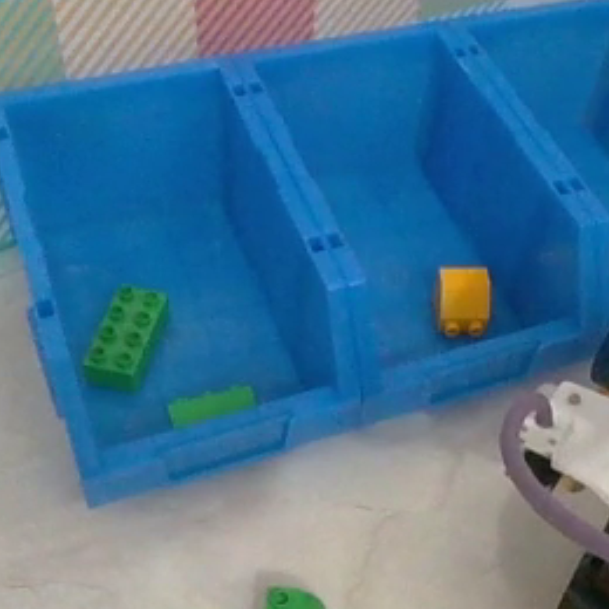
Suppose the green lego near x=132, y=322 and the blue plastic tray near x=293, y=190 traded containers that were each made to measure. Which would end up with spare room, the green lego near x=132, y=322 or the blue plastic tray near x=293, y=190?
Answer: the green lego
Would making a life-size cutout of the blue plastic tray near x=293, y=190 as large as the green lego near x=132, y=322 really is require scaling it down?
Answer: yes
